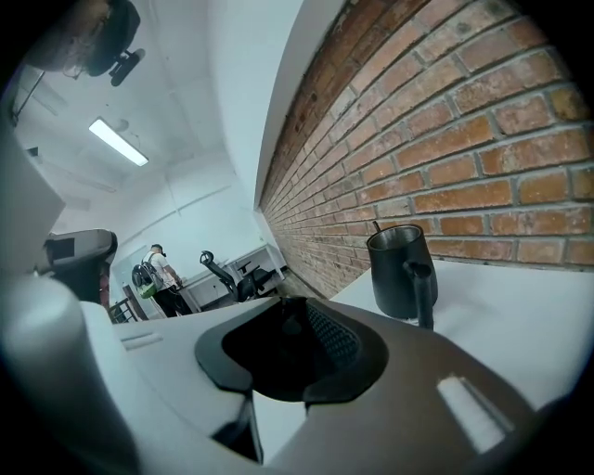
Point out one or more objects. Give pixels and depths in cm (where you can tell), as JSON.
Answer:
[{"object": "backpack", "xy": [159, 274]}, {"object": "teapot", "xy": [394, 263], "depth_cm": 18.6}]

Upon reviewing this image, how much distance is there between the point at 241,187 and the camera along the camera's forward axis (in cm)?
273.9

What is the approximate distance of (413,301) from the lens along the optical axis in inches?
6.85

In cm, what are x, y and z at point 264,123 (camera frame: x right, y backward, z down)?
(-13.4, -50.9, -47.4)

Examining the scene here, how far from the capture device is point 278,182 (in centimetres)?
110.5

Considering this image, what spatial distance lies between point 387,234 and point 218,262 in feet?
9.59

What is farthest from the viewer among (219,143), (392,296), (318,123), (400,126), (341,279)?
(219,143)

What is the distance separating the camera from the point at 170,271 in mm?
2052

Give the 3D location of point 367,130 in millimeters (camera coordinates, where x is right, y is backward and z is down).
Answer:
(193, -304, -278)

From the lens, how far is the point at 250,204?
2.51 m

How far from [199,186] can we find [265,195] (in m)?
1.86

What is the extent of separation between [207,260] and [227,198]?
157.1 cm

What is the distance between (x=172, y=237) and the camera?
230.6 centimetres

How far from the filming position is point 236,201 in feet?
8.86

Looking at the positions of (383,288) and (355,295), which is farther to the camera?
(355,295)

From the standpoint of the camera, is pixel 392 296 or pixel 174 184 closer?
pixel 392 296

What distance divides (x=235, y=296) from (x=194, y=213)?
1.96 metres

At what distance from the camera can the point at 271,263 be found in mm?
2723
